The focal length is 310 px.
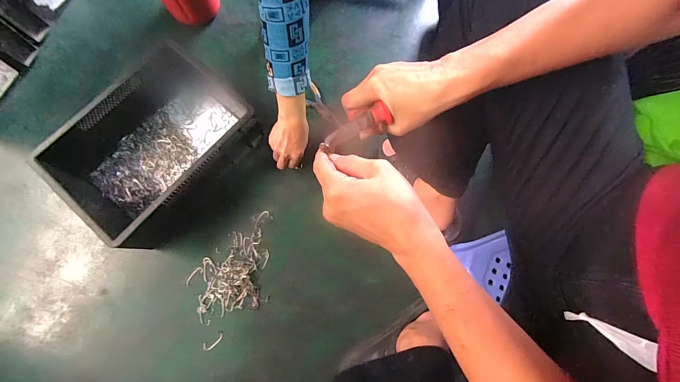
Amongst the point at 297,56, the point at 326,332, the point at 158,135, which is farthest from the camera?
the point at 158,135

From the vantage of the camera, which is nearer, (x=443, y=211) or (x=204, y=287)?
(x=443, y=211)

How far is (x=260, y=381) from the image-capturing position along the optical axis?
1.834ft

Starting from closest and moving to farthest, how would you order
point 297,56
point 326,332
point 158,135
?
point 297,56 → point 326,332 → point 158,135

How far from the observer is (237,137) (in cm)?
58.1

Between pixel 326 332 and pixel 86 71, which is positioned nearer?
pixel 326 332

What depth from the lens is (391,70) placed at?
307 millimetres

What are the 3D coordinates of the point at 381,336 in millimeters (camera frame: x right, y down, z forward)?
(74, 259, 544)

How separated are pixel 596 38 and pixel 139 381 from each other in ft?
2.68

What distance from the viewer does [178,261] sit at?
0.63 m

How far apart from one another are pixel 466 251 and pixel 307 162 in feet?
1.24

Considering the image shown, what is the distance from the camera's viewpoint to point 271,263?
2.009ft

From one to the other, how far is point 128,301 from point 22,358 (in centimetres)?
21.0

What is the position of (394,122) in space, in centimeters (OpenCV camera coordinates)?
(5.6, -7.1, 31.6)

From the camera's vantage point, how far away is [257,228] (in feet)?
2.07

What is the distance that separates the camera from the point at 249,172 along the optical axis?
0.65m

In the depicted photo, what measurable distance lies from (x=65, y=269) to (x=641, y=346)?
0.88m

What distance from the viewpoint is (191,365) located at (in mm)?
567

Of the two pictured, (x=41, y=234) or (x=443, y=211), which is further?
(x=41, y=234)

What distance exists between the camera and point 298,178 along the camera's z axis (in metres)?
0.67

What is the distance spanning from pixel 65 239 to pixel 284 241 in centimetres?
45.1

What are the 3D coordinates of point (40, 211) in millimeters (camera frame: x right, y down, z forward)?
(-627, 43, 640)

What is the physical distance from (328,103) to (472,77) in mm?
445
